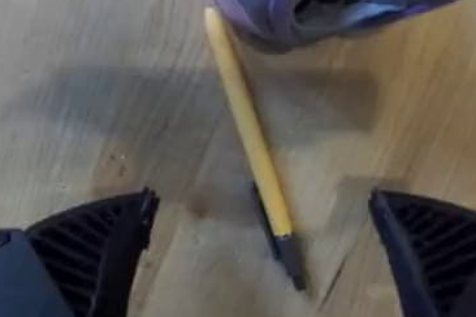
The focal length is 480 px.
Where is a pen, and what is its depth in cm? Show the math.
Location: (252, 133)
Edge pixels: (213, 8), (301, 290)
Apparent span = √((301 − 213)² + (290 − 8)²) = 295 px
Actual span ≈ 14.6 cm
Distance = focal length × actual span ÷ apparent span = 480 × 14.6 ÷ 295 = 23.8 cm
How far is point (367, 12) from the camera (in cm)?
17.3
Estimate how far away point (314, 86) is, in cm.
23.1
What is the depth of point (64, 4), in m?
0.206
